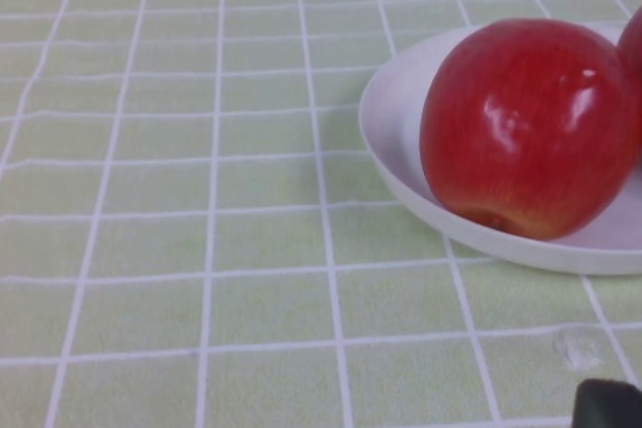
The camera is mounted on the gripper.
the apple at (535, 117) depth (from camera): 27.6cm
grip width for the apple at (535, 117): 8.0cm
